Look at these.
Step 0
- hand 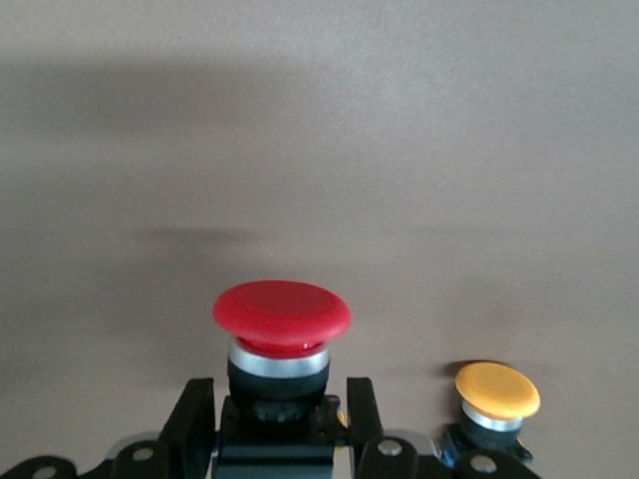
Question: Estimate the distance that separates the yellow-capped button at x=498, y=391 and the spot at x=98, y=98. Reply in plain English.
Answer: roughly 219 mm

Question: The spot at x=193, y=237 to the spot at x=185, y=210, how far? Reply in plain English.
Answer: approx 13 mm

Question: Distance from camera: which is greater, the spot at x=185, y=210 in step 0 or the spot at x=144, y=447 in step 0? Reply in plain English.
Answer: The spot at x=185, y=210 in step 0, I'd say.

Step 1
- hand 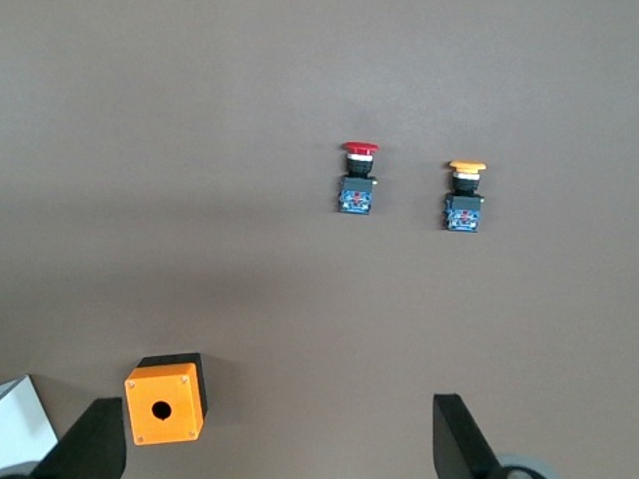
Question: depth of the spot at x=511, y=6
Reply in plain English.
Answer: The camera is 562 mm from the spot at x=511, y=6.

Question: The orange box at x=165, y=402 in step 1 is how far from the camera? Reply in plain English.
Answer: That's 593 mm.

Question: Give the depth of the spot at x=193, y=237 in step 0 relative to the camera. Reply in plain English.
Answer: It's about 231 mm away.

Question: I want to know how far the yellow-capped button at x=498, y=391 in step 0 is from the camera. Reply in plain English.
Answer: Somewhere near 248 mm.

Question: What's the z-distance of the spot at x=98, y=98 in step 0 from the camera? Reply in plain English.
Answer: It's roughly 209 mm from the lens.

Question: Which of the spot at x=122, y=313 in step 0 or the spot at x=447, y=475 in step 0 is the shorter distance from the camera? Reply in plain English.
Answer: The spot at x=447, y=475 in step 0 is nearer the lens.

